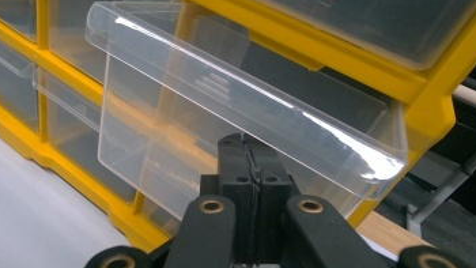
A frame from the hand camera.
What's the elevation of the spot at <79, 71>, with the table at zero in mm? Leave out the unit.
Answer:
122
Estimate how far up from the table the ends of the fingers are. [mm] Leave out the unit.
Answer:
173
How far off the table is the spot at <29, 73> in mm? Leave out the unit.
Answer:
99
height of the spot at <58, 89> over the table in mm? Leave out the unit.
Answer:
102
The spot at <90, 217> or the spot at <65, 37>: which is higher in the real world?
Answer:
spot at <65, 37>
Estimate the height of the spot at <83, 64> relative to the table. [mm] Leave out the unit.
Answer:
130
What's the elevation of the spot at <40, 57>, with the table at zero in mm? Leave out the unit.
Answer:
117
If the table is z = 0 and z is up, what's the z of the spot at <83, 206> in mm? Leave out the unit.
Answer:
0
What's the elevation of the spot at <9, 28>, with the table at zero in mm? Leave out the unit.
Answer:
120
